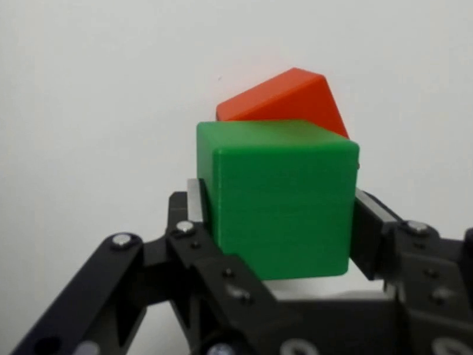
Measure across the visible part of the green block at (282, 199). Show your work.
Real size ≈ 5.2 cm
Opposite edges: (209, 199), (353, 199)
Apparent size = 353 - 209 = 144 px
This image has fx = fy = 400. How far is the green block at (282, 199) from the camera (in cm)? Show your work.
Depth = focal length · real size / apparent size = 400 · 5.2 / 144 = 14.4 cm
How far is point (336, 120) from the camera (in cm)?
18.5
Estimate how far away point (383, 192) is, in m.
0.25
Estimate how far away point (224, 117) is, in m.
0.20
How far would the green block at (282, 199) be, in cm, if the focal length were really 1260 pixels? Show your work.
Depth = focal length · real size / apparent size = 1260 · 5.2 / 144 = 45.5 cm
